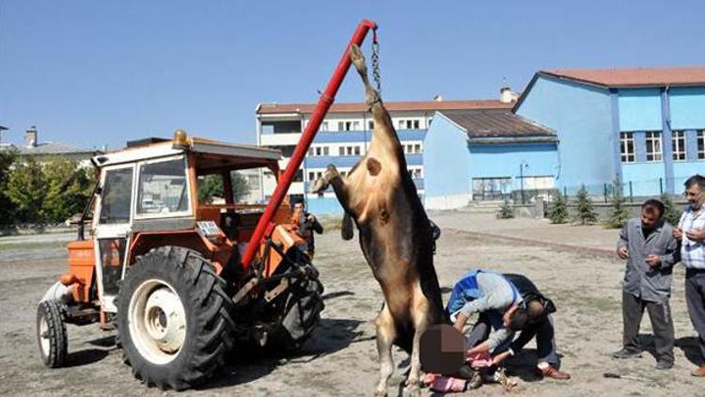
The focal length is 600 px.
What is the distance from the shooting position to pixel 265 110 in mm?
71375

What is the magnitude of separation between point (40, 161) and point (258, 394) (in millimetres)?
66210

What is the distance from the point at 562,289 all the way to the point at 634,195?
86.9 feet

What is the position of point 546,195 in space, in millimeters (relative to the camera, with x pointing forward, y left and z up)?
(38719, -12589, 213)

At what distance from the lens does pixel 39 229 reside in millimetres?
54062

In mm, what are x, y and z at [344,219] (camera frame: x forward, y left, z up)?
(3994, 53, -141)

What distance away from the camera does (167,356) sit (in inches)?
224

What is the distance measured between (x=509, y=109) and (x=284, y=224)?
7085 centimetres

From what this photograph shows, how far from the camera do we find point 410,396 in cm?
364

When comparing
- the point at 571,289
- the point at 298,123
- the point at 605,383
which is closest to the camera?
the point at 605,383

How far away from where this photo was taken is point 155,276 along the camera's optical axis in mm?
5543

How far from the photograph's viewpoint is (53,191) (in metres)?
55.5

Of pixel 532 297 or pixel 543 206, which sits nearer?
pixel 532 297

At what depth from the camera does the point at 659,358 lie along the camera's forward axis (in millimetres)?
5695

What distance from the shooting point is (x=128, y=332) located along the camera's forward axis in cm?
574

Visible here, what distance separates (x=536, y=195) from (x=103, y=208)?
35.0m

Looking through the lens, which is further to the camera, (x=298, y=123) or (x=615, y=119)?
(x=298, y=123)

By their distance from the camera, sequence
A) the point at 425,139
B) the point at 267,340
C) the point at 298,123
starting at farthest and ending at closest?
the point at 298,123
the point at 425,139
the point at 267,340

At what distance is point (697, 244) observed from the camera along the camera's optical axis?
5.52 m

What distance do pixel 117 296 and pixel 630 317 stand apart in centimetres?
524

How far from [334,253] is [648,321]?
13.1 m

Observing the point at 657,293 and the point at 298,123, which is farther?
the point at 298,123

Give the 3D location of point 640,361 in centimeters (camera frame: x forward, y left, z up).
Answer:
(587, -283, -160)
